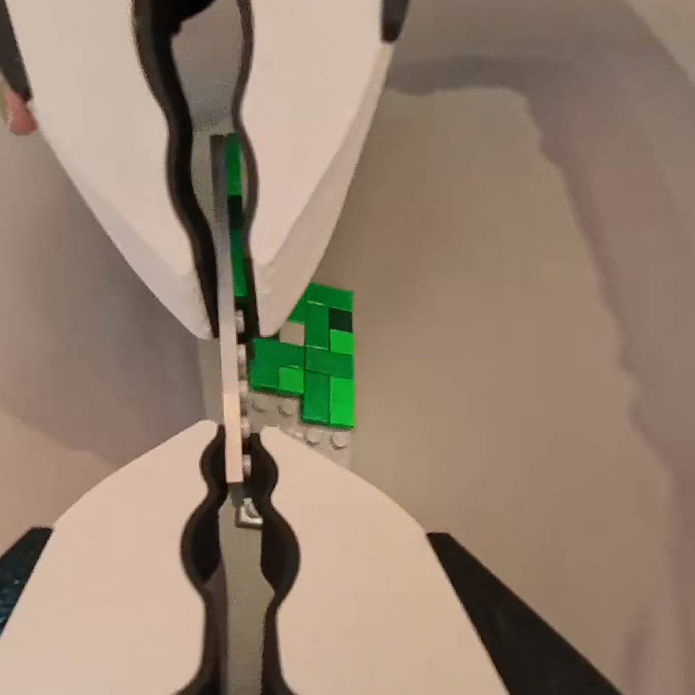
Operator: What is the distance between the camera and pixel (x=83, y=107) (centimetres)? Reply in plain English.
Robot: Pixel (x=83, y=107) appears at a camera distance of 11.3 centimetres.
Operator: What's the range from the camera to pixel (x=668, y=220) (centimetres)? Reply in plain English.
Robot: Seen from the camera, pixel (x=668, y=220) lies at a depth of 30.5 centimetres.
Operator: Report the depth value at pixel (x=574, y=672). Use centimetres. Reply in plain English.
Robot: Pixel (x=574, y=672) appears at a camera distance of 7.3 centimetres.
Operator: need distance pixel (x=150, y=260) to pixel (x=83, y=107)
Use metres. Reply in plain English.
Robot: The 3D distance between pixel (x=150, y=260) and pixel (x=83, y=107) comes to 0.028 metres.
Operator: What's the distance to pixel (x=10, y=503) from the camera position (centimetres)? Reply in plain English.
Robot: The distance from the camera to pixel (x=10, y=503) is 13.6 centimetres.
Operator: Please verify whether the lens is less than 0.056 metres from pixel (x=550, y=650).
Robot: Nope
